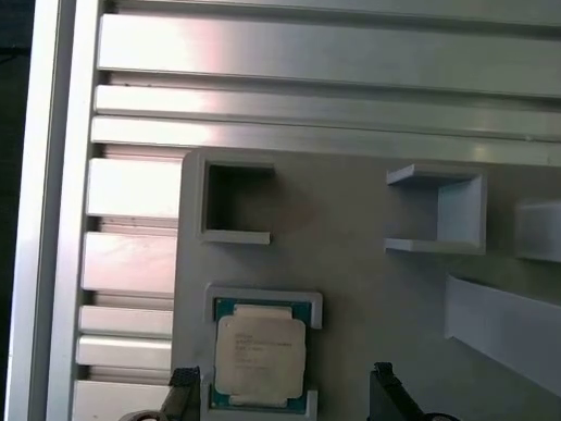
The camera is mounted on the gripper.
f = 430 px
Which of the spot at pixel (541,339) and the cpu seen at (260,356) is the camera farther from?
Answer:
the cpu seen at (260,356)
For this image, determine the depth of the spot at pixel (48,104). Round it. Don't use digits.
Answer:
twenty-three centimetres
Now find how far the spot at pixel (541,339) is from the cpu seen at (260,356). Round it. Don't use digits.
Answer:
twelve centimetres
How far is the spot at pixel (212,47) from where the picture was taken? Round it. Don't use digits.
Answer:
twenty-three centimetres
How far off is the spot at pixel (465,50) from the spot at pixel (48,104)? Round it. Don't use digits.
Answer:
twenty-three centimetres
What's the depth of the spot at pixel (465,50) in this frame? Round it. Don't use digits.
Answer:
twenty-four centimetres
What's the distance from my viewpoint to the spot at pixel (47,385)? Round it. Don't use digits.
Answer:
twenty-three centimetres
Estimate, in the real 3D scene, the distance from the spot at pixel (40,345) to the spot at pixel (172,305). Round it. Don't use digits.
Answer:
seven centimetres
